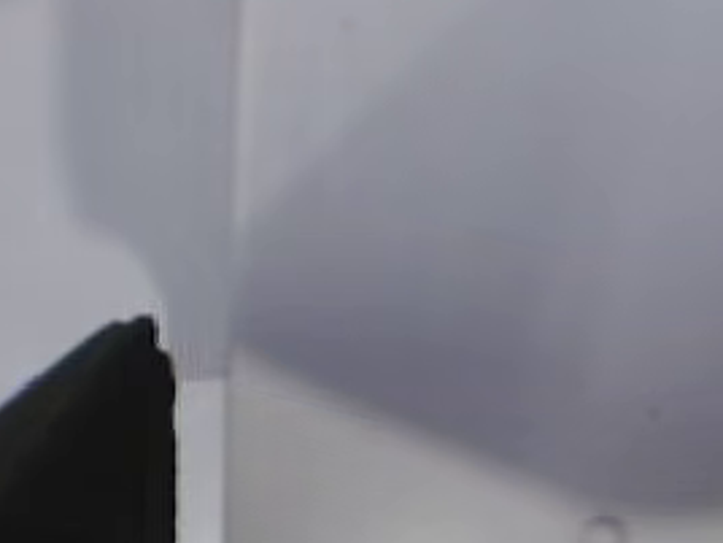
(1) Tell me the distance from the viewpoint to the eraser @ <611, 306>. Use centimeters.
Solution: 11.0 centimeters
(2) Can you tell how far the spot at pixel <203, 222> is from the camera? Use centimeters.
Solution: 14.7 centimeters
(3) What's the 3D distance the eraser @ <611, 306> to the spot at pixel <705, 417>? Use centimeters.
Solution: 1.3 centimeters
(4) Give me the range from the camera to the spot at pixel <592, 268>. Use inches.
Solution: 4.3 inches
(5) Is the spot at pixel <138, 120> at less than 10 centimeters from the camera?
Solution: no
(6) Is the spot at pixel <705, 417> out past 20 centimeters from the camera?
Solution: no
